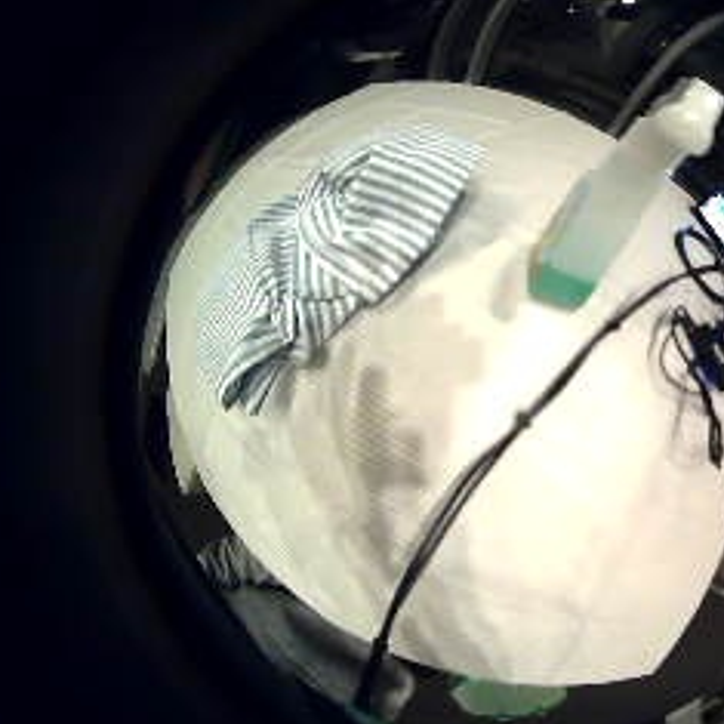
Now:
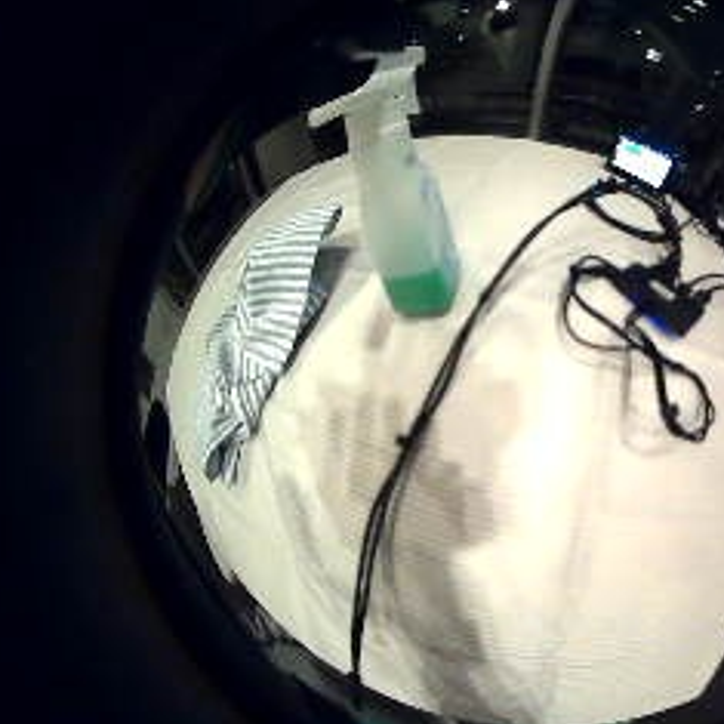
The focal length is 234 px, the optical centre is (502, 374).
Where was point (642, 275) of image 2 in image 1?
[707, 333]
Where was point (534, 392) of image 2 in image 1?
[624, 403]
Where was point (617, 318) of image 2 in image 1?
[683, 362]
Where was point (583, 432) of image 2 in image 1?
[646, 442]
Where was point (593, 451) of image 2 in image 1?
[648, 457]
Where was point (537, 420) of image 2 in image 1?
[621, 425]
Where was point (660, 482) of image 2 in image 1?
[678, 490]
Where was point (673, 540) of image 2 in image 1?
[673, 535]
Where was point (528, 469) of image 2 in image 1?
[608, 461]
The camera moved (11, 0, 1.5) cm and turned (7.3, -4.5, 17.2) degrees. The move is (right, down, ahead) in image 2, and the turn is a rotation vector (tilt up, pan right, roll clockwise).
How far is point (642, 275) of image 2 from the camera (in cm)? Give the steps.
Match in image 1: (707, 333)
Lens distortion: too large to triangulate
Depth ~ 18.7 cm
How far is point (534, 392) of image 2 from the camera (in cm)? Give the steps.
Match in image 1: (624, 403)
Lens distortion: too large to triangulate
Depth ~ 17.2 cm
